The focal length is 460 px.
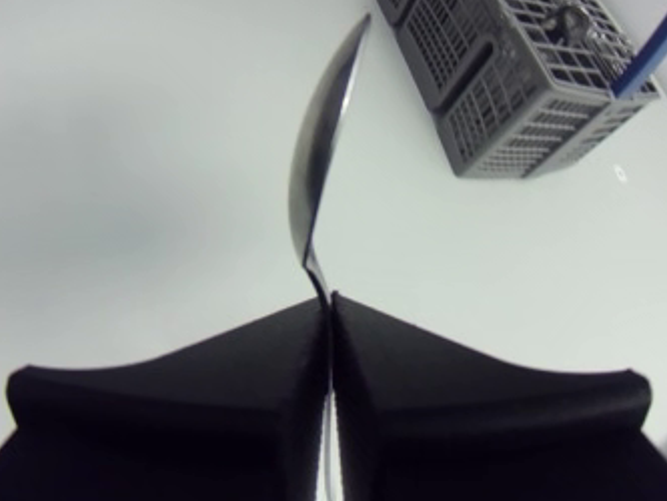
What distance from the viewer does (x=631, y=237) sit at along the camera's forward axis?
0.38m

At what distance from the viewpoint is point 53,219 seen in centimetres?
23.3

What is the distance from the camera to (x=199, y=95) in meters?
0.29

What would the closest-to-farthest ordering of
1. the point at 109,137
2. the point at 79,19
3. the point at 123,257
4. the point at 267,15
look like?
the point at 123,257, the point at 109,137, the point at 79,19, the point at 267,15

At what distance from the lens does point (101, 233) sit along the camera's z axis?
0.789 feet

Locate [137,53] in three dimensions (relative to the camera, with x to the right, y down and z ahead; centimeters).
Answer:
(-14.5, -14.0, 28.9)

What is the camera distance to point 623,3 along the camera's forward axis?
0.56 meters

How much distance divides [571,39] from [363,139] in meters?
0.17

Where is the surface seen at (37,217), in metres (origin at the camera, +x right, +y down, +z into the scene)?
(-0.176, -0.014, 0.230)

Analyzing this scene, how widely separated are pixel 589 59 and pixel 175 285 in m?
0.30

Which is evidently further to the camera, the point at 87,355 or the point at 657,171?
the point at 657,171

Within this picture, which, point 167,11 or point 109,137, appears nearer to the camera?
point 109,137

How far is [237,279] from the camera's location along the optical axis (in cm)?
25.7

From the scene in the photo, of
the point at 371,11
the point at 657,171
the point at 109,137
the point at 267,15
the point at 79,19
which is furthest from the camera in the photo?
the point at 657,171

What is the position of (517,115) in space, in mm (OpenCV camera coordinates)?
(115, -81, 256)

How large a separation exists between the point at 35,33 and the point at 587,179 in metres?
0.50

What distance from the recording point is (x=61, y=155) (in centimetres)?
24.7

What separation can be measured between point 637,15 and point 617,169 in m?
0.38

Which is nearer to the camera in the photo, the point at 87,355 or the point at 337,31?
the point at 87,355

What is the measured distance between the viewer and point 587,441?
0.133 feet

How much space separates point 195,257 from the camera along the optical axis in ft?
0.83

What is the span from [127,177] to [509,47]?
25.3cm

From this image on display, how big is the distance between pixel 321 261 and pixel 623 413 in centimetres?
24.1
